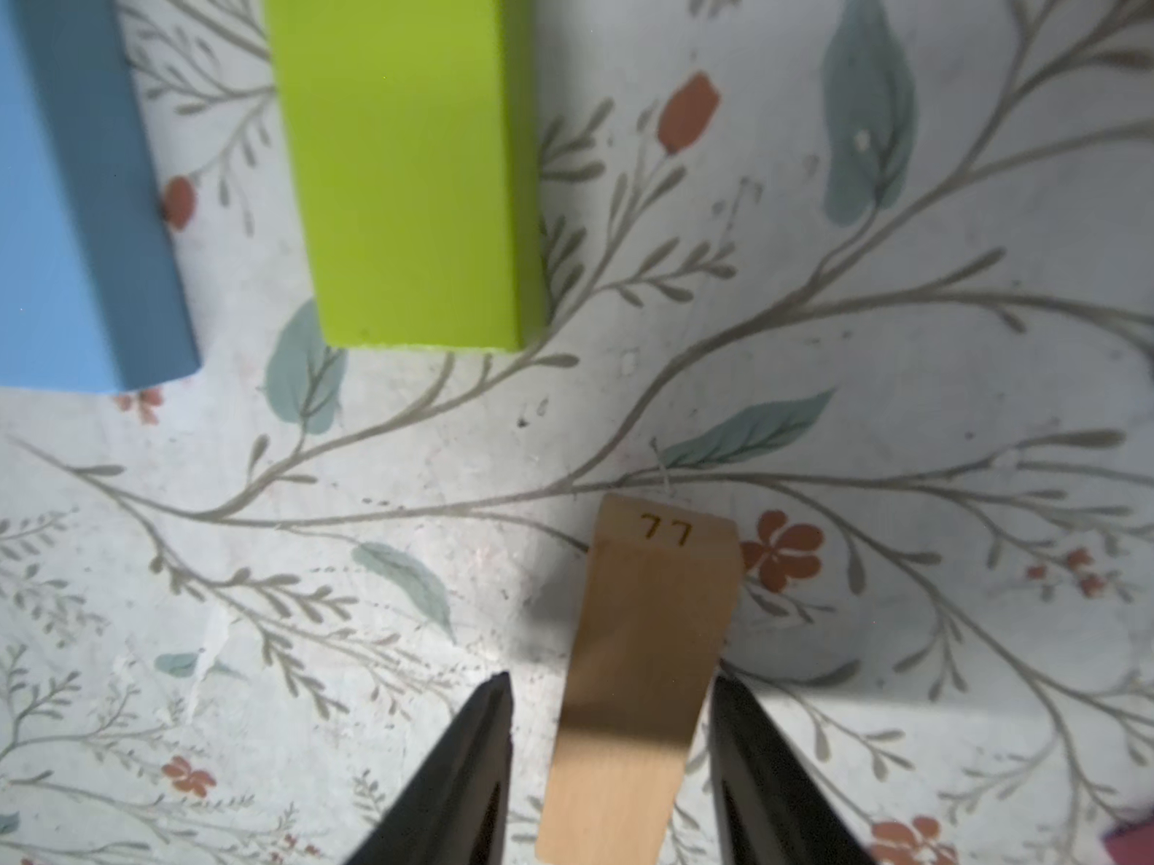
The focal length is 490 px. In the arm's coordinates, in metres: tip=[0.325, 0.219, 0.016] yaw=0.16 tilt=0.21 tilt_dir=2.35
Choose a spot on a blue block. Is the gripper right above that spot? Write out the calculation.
Blue block: pixel (57, 268)
Going straight down, the gripper lands at: (620, 708)
Gap right in the picture ≈ -0.084 m
Gap up in the picture ≈ 0.075 m
Picture right, in the arm's axes = (cos(yaw), sin(yaw)) = (cos(0.16), sin(0.16)) = (0.987, 0.159)
Picture up, in the arm's axes = (-sin(yaw), cos(yaw)) = (-0.159, 0.987)
Move = gap right · picture right + gap up · picture up = -0.084 · (0.987, 0.159) + 0.075 · (-0.159, 0.987) = (-0.095, 0.061) m
Target = tip + move = (0.325, 0.219) + (-0.095, 0.061) = (0.230, 0.280) m
Distance to move = √((-0.095)² + 0.061²) = 0.113 m
Lined up (within 0.02 m)? 0.113 ≥ 0.02, so no
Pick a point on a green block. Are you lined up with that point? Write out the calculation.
Green block: pixel (407, 92)
Going straight down, the gripper lands at: (620, 708)
Gap right in the picture ≈ -0.026 m
Gap up in the picture ≈ 0.095 m
Picture right, in the arm's axes = (cos(yaw), sin(yaw)) = (cos(0.16), sin(0.16)) = (0.987, 0.159)
Picture up, in the arm's axes = (-sin(yaw), cos(yaw)) = (-0.159, 0.987)
Move = gap right · picture right + gap up · picture up = -0.026 · (0.987, 0.159) + 0.095 · (-0.159, 0.987) = (-0.041, 0.090) m
Target = tip + move = (0.325, 0.219) + (-0.041, 0.090) = (0.284, 0.309) m
Distance to move = √((-0.041)² + 0.090²) = 0.099 m
Lined up (within 0.02 m)? 0.099 ≥ 0.02, so no
